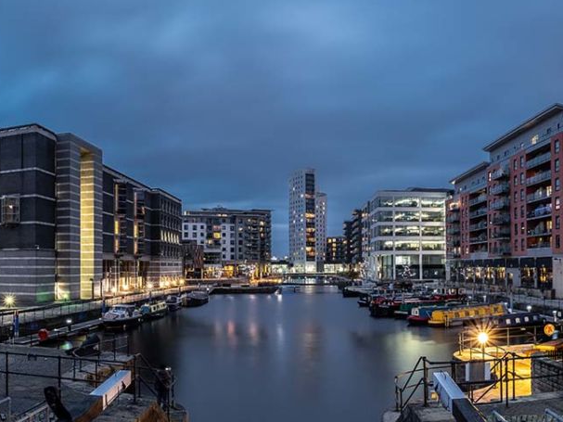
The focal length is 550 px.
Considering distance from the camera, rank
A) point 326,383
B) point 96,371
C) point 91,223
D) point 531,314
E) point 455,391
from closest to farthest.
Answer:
point 455,391, point 96,371, point 326,383, point 531,314, point 91,223

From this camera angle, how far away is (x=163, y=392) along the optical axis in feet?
55.1

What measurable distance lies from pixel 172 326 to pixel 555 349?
44.1 m

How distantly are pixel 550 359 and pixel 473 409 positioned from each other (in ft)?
39.3

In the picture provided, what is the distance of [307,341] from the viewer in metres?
55.5

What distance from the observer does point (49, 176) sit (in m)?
61.3

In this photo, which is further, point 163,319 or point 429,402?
point 163,319

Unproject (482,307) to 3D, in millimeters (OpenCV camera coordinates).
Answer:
(22676, 10943, 64934)

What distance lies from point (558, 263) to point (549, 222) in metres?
7.57

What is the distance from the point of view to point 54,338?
4423 cm

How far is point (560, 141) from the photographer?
76.0 m

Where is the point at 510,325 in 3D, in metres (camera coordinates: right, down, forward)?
(20.94, 10.49, 52.85)

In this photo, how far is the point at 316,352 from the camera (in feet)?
159

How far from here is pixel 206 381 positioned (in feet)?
116

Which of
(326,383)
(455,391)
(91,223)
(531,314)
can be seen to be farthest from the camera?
(91,223)

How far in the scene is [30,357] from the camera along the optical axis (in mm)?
23598

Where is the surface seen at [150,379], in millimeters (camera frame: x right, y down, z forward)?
(-7642, 9840, 31841)

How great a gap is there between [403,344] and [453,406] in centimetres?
4311

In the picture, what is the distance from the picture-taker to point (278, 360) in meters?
44.2

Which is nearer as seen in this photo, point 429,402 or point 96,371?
point 429,402

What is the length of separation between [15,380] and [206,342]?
113 ft

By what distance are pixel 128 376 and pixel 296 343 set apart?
4140 cm

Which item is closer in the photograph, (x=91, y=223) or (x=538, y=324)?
(x=538, y=324)
